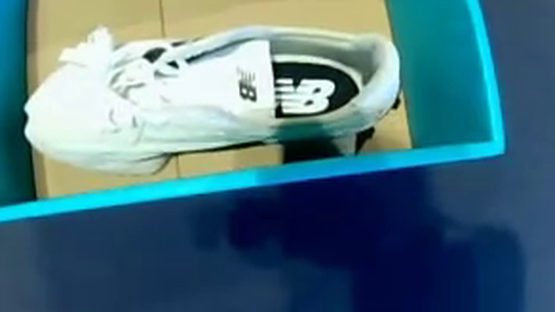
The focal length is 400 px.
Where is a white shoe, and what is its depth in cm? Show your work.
Pixel: (206, 99)
Edge pixels: (211, 35), (211, 151)
Size in pixels = 151 - 35 = 116 px
Physical size ≈ 7.6 cm
Depth = focal length · physical size / size in pixels = 400 · 7.6 / 116 = 26.2 cm
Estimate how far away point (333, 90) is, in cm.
29.4
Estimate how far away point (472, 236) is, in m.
0.35
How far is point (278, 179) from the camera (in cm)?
20.8
